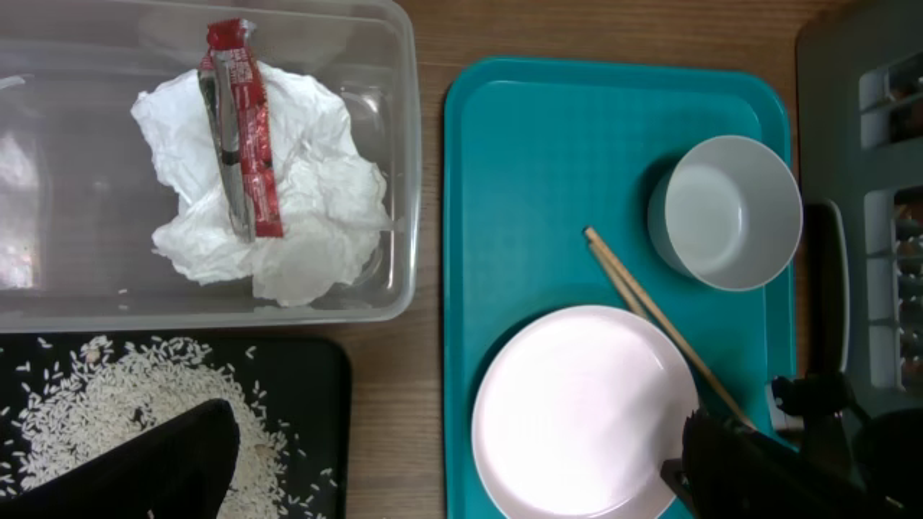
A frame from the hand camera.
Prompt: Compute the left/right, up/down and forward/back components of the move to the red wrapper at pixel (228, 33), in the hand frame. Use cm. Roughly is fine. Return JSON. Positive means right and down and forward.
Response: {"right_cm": -13, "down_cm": -7, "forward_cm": 21}

